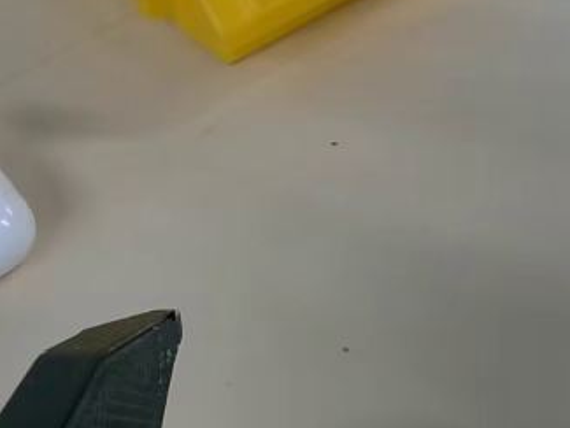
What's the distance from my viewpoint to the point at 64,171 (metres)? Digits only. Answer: 0.234
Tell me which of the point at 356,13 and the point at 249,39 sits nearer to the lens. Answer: point at 249,39
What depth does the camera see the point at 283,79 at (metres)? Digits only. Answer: 0.248
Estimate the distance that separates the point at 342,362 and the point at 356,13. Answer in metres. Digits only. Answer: 0.154
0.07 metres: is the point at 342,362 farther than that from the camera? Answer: Yes.
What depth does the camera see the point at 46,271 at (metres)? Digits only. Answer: 0.206
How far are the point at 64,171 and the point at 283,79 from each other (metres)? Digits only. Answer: 0.080
